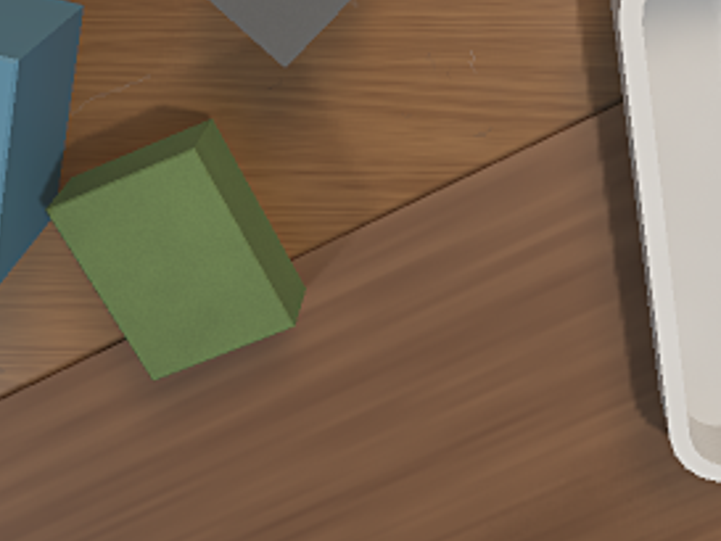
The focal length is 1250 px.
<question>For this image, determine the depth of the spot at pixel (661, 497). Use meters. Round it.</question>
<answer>0.34 meters</answer>
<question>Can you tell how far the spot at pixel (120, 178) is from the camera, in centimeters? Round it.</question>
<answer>29 centimeters</answer>
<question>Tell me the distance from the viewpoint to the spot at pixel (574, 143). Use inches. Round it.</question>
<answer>12 inches</answer>
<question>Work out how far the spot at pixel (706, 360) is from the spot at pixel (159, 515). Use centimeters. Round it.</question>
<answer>16 centimeters</answer>
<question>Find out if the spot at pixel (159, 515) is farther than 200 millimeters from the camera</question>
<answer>yep</answer>
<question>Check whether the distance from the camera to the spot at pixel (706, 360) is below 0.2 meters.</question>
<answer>nope</answer>
